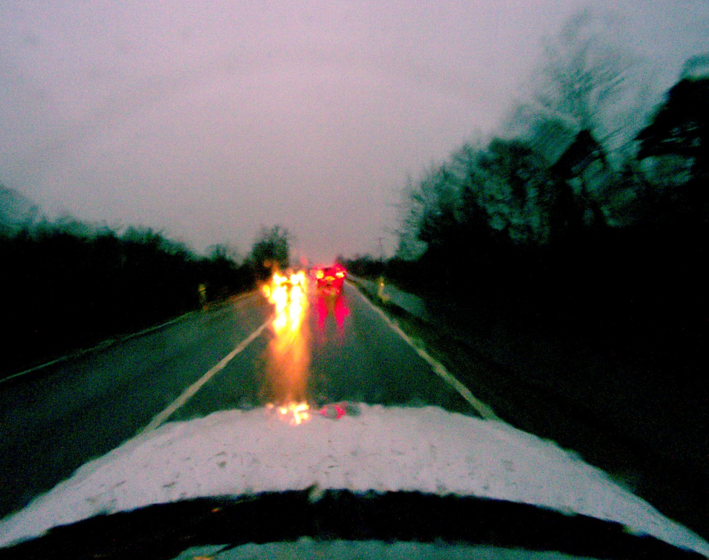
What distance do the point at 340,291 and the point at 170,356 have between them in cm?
1468

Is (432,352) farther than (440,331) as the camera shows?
No

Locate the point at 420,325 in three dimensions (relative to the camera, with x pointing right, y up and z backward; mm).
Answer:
(1806, -1255, -10519)

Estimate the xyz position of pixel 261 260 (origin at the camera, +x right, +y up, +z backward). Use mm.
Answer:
(-12807, 2648, -49381)

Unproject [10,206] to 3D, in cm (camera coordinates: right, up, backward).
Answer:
(-2411, 500, -2378)

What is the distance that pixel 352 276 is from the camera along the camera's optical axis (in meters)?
21.0

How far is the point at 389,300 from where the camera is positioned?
17178mm

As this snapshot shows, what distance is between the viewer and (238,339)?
296 inches

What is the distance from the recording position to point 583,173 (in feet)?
60.6

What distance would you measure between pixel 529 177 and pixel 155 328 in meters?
16.6

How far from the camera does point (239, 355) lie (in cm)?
669

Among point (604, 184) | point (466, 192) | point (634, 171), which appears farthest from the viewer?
point (466, 192)

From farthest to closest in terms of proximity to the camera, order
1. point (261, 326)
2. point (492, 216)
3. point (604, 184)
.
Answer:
1. point (492, 216)
2. point (604, 184)
3. point (261, 326)

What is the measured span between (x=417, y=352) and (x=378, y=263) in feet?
145

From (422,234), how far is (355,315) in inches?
1017

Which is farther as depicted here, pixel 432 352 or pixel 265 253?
pixel 265 253

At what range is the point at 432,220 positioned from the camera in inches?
1356

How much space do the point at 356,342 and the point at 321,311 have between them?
13.6 m

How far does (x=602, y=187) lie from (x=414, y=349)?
15.5m

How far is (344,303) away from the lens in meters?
21.0

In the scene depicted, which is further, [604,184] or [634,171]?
[604,184]

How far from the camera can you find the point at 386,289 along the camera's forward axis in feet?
56.8

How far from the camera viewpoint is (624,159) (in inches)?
610
